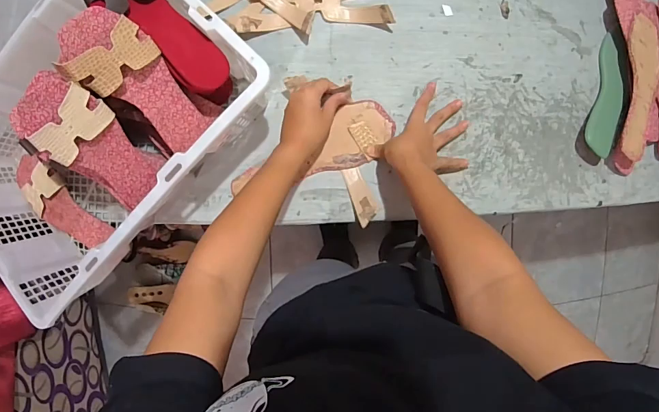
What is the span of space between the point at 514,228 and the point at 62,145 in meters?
1.296

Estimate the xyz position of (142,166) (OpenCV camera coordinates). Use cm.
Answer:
(-23.7, -4.6, 49.9)

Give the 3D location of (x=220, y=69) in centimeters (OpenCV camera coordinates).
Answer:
(-12.7, -15.9, 46.7)

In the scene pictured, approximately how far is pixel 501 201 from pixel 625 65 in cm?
31.9

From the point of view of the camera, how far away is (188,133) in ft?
1.693

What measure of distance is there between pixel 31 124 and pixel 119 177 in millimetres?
139

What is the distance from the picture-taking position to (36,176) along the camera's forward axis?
569 millimetres

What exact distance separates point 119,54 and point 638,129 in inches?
28.19

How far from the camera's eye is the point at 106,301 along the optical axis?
1432mm

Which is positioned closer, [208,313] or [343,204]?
[208,313]

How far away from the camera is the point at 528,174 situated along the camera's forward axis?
0.582 m

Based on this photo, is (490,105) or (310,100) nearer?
(310,100)

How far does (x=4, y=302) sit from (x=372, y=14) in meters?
1.025

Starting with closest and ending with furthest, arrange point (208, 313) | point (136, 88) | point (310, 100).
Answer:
point (208, 313) → point (136, 88) → point (310, 100)

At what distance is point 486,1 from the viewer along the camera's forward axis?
0.564 metres

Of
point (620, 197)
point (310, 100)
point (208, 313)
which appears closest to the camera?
point (208, 313)

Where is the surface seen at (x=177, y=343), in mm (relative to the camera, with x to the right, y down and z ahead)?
(-116, 111, 304)

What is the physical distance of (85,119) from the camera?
0.402m

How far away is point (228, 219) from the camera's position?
40.4 centimetres

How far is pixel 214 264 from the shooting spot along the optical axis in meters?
0.366

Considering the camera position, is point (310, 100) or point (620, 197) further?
point (620, 197)

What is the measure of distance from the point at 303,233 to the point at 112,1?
3.176ft

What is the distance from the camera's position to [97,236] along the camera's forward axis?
1.984 feet
